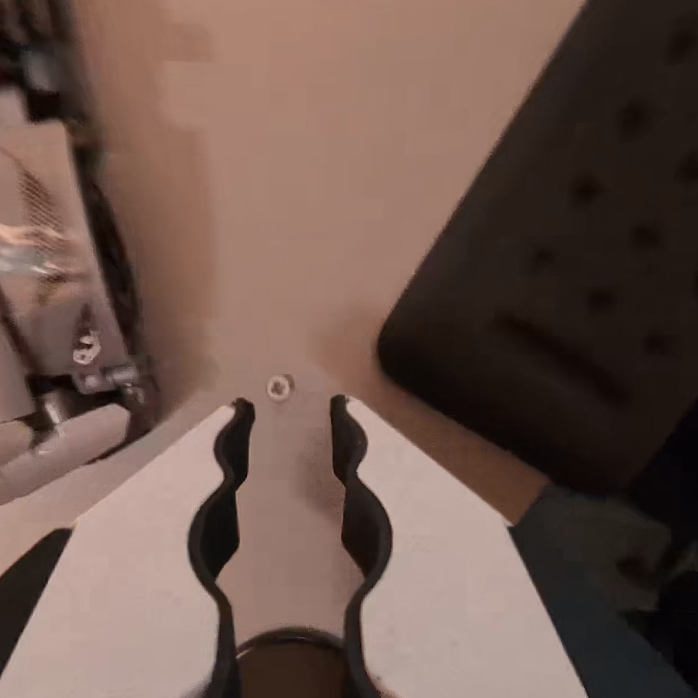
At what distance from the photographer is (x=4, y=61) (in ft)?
0.487

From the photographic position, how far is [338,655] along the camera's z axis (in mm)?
211

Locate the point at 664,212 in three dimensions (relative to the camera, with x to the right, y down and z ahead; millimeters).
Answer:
(90, -35, 200)

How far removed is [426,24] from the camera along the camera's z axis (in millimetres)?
204

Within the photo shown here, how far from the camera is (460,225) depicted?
20.0 cm

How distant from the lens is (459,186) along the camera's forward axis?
0.685ft

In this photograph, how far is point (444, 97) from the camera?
0.206 m

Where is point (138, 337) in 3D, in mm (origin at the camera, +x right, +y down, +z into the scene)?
(-64, -1, 182)

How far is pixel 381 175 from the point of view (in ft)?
0.671

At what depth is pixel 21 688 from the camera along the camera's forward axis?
0.060 metres

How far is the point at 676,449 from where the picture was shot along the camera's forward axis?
0.415m
